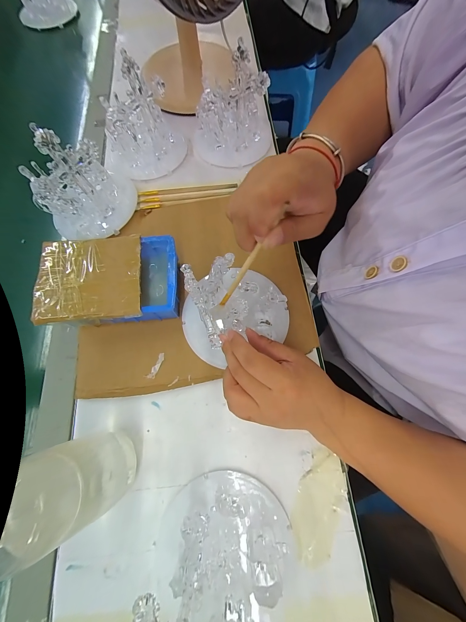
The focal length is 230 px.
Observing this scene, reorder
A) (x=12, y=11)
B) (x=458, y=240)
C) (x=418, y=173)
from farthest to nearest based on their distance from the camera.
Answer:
1. (x=12, y=11)
2. (x=418, y=173)
3. (x=458, y=240)

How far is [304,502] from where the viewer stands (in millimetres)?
237

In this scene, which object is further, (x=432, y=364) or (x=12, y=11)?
(x=12, y=11)

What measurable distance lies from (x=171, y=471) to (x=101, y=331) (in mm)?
185

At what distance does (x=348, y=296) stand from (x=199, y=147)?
353 millimetres

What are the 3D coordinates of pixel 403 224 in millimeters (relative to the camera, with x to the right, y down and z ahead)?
(137, -69, 187)

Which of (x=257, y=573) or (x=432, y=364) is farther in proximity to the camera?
(x=257, y=573)

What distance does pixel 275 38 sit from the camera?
2.968 feet

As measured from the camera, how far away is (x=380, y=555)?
57.9 centimetres

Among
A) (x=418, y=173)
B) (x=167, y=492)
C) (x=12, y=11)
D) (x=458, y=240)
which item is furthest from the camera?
(x=12, y=11)

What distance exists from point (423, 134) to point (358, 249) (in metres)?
0.10

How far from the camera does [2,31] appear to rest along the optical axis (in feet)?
1.85

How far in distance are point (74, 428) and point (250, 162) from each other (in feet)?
1.46

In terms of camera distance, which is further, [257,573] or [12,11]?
[12,11]

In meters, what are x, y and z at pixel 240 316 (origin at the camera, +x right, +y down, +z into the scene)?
(0.009, 0.007, 0.279)

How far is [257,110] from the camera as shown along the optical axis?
36.5 centimetres

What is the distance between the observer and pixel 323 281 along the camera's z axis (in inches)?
10.95

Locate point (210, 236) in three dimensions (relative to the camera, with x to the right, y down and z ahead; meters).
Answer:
(-0.035, -0.116, 0.365)

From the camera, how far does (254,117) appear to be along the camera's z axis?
14.76 inches

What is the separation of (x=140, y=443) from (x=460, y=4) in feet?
1.48

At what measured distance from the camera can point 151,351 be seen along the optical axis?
11.40 inches

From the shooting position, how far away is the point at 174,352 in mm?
288

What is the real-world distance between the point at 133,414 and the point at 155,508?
96mm
